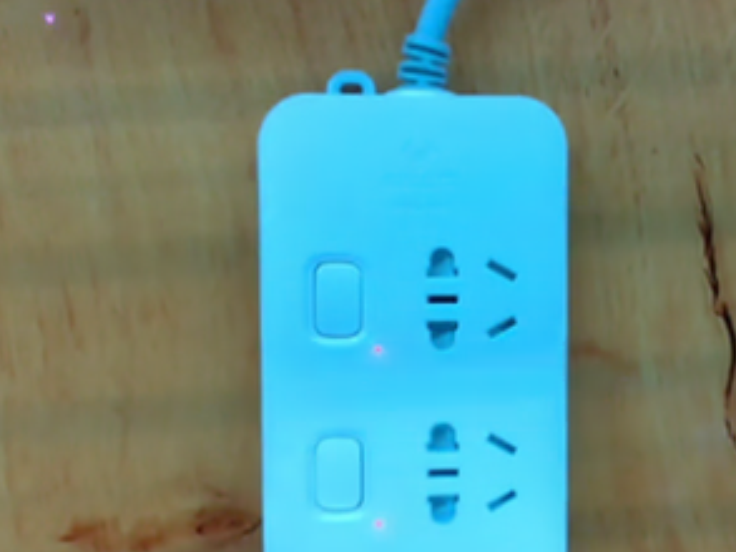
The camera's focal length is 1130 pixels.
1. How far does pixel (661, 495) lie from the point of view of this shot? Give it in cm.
29.9 centimeters
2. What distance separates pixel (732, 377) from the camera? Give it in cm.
29.6 centimeters
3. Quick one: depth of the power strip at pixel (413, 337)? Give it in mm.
276 millimeters
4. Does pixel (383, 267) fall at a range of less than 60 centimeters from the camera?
yes
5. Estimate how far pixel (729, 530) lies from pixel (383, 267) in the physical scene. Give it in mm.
120 millimeters
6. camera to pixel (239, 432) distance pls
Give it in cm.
30.7 centimeters
